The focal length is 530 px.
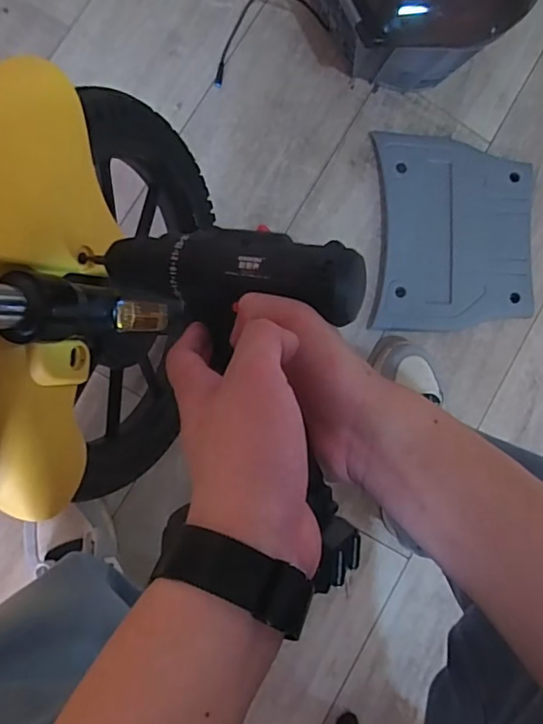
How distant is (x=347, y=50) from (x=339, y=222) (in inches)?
8.83

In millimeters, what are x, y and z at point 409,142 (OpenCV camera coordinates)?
(201, -319, 772)

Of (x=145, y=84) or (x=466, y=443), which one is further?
(x=145, y=84)

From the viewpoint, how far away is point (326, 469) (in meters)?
0.29

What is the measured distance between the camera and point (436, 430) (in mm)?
258

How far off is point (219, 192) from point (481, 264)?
15.46 inches

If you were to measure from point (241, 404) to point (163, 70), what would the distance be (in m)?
0.69

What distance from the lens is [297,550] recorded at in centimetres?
20.9

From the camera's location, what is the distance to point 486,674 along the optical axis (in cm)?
31.0

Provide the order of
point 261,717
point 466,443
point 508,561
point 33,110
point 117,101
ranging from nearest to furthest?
point 508,561
point 466,443
point 33,110
point 117,101
point 261,717

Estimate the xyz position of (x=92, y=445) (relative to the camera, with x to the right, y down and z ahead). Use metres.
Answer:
(-0.178, 0.084, 0.525)

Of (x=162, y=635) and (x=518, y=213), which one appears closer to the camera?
(x=162, y=635)

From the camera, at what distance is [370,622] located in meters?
0.75

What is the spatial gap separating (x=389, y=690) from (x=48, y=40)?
101.6cm

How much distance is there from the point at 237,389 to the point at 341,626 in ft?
2.12

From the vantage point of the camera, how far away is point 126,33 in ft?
2.42

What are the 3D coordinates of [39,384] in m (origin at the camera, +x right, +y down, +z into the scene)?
(-0.166, 0.017, 0.377)

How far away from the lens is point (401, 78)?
761 millimetres

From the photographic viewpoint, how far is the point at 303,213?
29.90 inches

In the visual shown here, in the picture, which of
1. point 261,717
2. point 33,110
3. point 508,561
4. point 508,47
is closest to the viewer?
point 508,561

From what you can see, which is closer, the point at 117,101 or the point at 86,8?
the point at 117,101

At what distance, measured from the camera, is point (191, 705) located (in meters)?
0.17

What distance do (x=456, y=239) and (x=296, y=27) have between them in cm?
38.3
